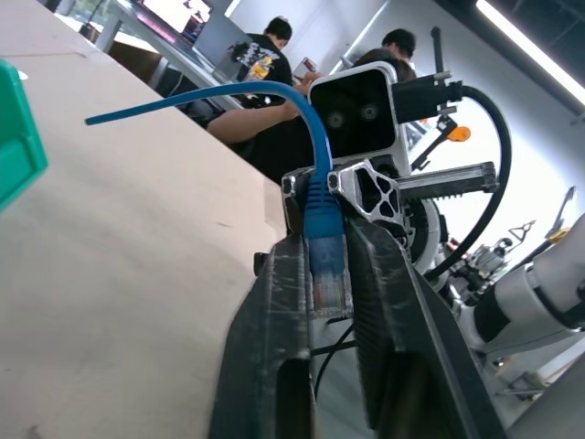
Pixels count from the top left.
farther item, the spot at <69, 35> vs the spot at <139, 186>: the spot at <69, 35>
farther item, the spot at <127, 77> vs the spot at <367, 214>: the spot at <127, 77>
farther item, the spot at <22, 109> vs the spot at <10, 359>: the spot at <22, 109>
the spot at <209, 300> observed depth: 29.1 centimeters
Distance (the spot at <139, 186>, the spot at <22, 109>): 14.4 centimeters
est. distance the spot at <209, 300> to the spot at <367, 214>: 21.5 centimeters
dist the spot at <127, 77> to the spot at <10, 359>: 53.7 centimeters
